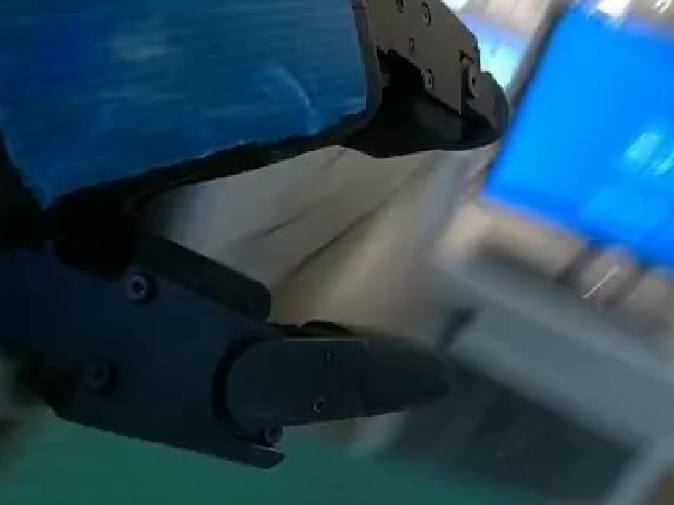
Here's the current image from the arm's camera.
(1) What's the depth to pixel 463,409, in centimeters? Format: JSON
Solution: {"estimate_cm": 136.0}
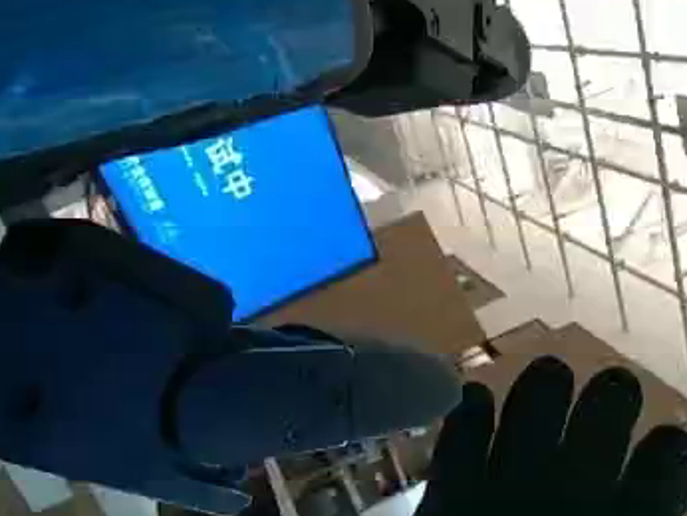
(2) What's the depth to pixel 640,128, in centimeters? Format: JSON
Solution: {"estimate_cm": 330.6}
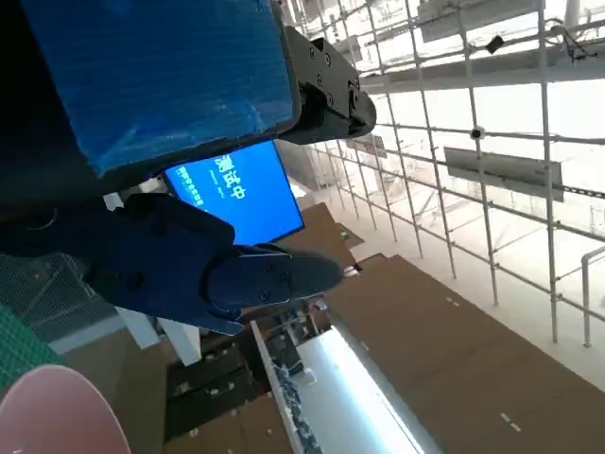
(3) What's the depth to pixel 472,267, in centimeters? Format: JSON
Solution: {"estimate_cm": 329.1}
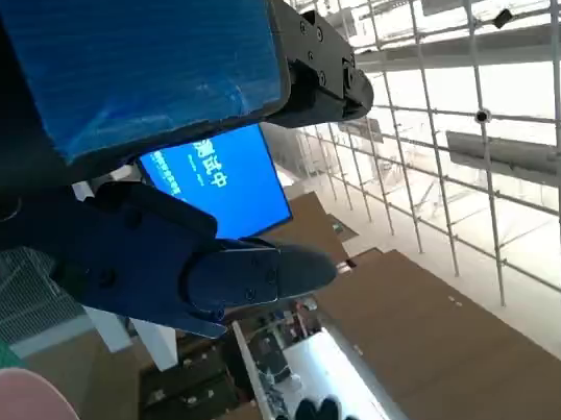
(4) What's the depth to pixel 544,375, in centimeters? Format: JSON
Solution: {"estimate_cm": 213.1}
